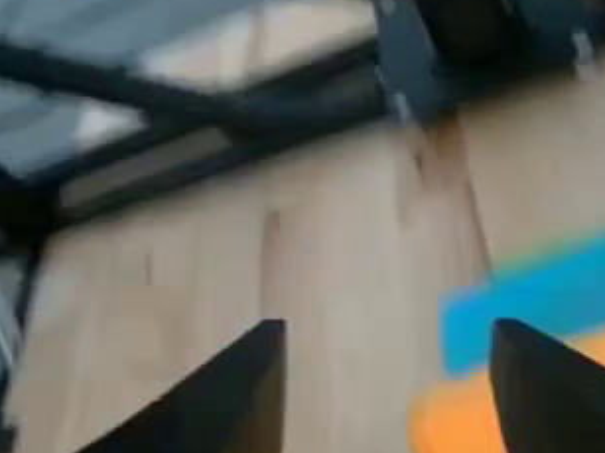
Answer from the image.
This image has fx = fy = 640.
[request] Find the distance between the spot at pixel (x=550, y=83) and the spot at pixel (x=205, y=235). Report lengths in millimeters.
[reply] 254 millimeters
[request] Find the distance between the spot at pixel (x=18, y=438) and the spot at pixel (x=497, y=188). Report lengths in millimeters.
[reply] 352 millimeters
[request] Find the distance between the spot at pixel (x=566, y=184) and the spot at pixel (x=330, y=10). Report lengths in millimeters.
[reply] 279 millimeters
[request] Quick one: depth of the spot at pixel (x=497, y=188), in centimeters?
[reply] 36.6 centimeters
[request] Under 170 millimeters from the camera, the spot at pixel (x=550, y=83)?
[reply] No
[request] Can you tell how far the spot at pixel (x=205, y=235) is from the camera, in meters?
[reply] 0.462 meters
